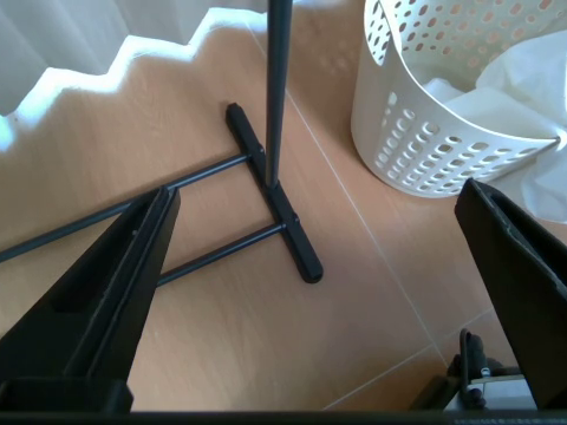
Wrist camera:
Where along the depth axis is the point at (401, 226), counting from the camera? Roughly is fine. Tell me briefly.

About 0.77 metres from the camera.

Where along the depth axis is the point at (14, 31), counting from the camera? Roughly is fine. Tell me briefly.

About 0.68 metres from the camera.

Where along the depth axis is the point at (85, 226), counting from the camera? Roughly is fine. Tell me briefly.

About 0.73 metres from the camera.

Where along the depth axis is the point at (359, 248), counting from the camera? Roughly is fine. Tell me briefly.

About 0.75 metres from the camera.

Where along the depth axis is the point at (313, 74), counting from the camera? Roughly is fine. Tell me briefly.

About 0.88 metres from the camera.

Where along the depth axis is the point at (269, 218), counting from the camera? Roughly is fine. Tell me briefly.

About 0.76 metres from the camera.

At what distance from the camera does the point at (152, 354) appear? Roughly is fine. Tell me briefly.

0.67 metres.

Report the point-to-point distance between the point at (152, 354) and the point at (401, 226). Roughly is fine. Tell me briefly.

It comes to 0.52 metres.

